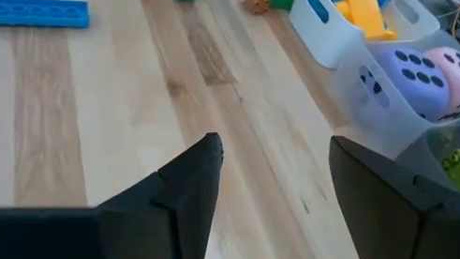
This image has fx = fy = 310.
Gripper's trailing side when heading for the long blue brick at (10,10), camera view: right or left?
Answer: right
Which side of centre, left or right, is the only one the long blue brick at (10,10) is present in?
Answer: left
